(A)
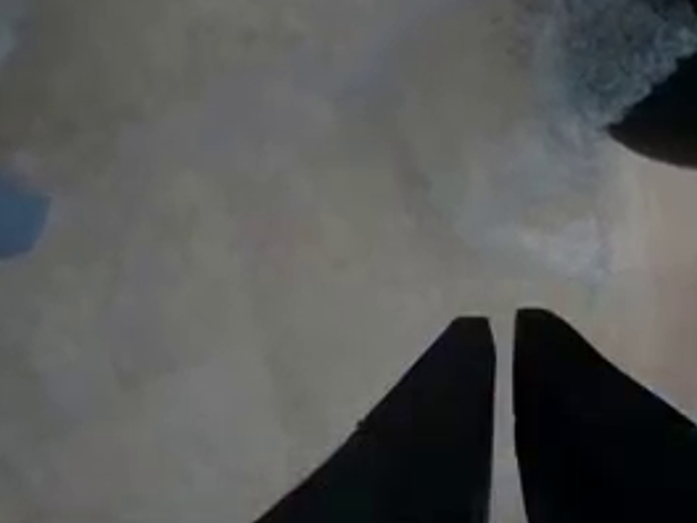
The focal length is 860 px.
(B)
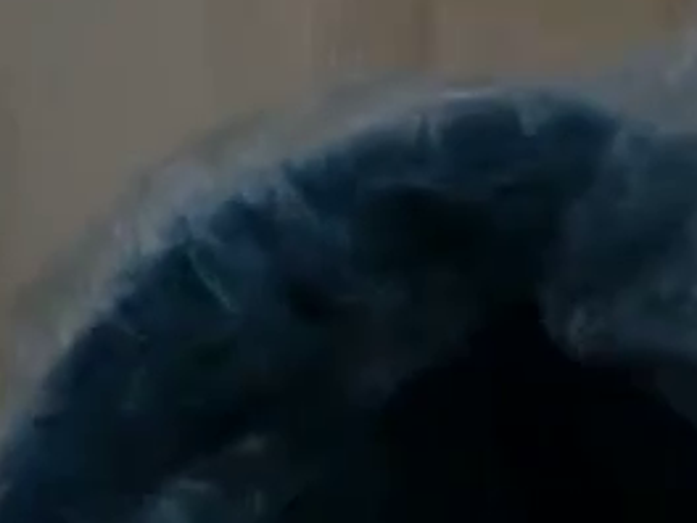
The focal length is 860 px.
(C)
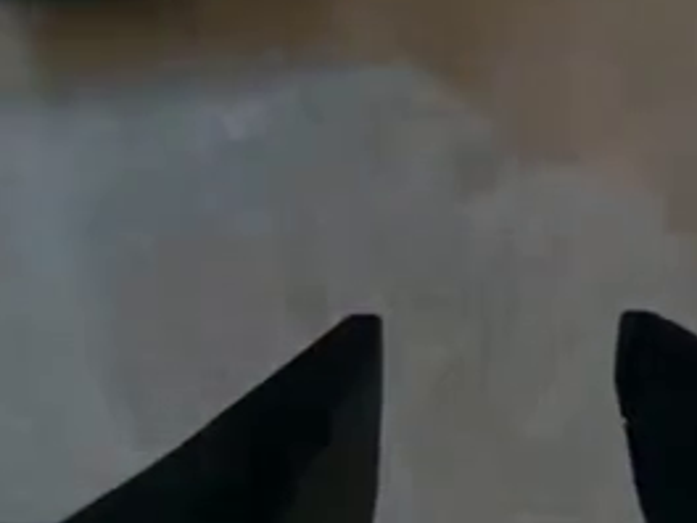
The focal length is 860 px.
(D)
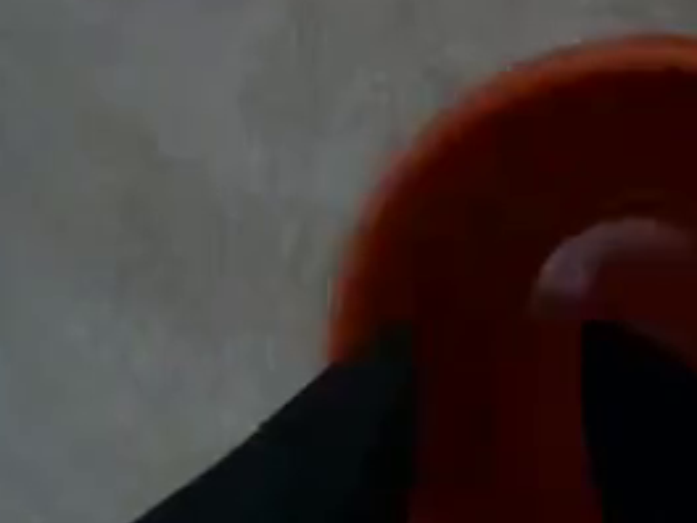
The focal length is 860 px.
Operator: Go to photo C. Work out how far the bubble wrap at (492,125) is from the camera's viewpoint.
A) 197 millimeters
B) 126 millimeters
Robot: A)
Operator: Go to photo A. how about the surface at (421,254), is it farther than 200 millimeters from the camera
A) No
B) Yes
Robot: B)
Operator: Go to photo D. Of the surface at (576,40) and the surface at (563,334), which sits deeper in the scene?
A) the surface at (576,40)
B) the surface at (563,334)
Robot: A)
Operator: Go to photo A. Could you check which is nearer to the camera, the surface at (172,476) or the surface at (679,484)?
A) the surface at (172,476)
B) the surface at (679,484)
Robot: B)
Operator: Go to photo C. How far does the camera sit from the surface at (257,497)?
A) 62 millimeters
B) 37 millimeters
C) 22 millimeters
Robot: A)
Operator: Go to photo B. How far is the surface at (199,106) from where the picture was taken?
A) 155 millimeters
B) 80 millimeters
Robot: A)
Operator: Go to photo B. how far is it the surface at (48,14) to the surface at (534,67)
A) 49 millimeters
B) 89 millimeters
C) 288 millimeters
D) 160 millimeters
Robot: B)
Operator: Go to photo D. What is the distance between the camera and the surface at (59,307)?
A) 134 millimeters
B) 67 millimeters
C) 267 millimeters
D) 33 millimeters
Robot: C)
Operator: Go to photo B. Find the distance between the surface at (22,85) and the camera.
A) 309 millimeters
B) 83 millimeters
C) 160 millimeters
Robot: C)
